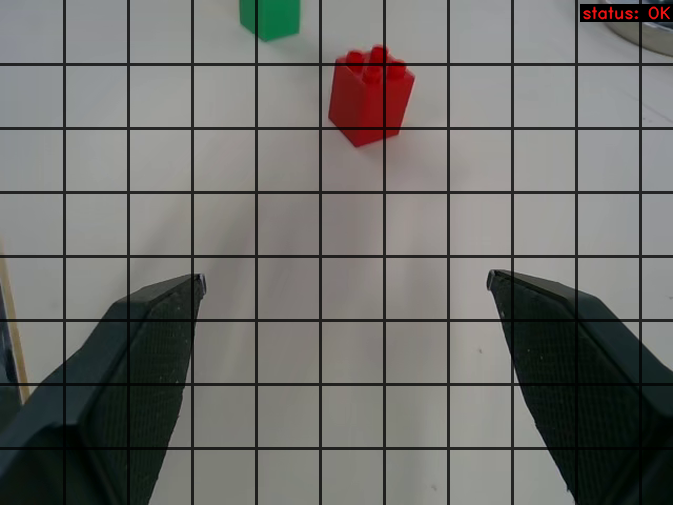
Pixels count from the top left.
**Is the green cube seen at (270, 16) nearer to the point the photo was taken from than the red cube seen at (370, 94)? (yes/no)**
No.

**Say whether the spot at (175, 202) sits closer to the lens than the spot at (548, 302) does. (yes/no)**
No.

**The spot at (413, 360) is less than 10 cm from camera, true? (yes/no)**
No.

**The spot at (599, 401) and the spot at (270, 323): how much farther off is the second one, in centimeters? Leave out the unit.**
9.6

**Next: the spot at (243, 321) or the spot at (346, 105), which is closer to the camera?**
spot at (243, 321)

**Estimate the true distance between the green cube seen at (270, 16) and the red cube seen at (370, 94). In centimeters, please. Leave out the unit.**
12.4

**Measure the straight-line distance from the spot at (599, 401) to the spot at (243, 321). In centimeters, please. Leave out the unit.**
12.2

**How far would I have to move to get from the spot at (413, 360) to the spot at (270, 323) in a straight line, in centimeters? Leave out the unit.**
5.6

